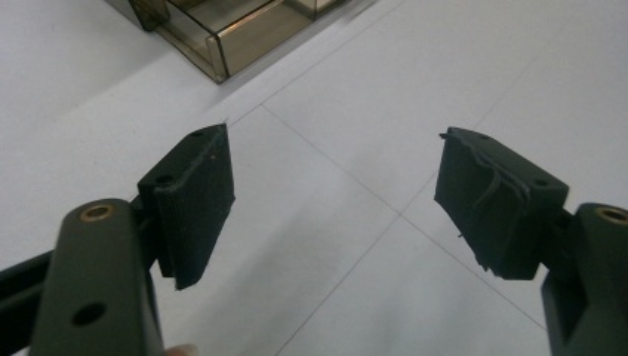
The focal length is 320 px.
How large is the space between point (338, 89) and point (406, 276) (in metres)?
0.10

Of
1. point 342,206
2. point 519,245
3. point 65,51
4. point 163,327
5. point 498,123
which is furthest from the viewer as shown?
point 65,51

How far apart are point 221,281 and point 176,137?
3.07 inches

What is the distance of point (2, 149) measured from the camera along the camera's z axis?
0.16 meters

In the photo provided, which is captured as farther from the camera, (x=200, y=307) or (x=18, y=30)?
(x=18, y=30)

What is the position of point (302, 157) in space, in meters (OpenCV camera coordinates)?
(-0.006, -0.010, 0.157)

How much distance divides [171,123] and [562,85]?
219mm

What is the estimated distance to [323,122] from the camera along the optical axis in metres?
0.17

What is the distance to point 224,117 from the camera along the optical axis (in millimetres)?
169

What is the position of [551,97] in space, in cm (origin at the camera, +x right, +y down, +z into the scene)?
(13.3, -4.5, 17.9)

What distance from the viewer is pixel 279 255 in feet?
0.43

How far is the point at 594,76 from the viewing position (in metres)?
0.19

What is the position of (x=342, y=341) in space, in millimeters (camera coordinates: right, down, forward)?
(10, 60, 117)

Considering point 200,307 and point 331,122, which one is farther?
point 331,122

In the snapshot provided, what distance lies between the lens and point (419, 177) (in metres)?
0.15

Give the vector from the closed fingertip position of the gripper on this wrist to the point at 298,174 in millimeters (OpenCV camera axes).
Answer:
(-12, 3, 45)

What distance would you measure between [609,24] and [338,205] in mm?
228

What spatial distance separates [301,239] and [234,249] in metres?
0.03

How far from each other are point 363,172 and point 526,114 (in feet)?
0.32

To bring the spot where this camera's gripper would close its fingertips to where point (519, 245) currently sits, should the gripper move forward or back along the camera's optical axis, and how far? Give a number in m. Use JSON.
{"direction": "back", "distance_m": 0.037}

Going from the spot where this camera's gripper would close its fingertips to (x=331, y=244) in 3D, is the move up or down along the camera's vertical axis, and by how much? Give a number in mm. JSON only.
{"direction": "down", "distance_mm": 32}

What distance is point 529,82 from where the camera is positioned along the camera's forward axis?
184 millimetres

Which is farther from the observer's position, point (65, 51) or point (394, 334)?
point (65, 51)

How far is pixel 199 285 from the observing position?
4.96 inches

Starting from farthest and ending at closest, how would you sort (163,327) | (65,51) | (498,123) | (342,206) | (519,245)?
1. (65,51)
2. (498,123)
3. (342,206)
4. (163,327)
5. (519,245)

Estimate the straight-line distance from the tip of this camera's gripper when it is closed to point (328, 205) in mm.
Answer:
41

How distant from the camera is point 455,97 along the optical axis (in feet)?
0.58
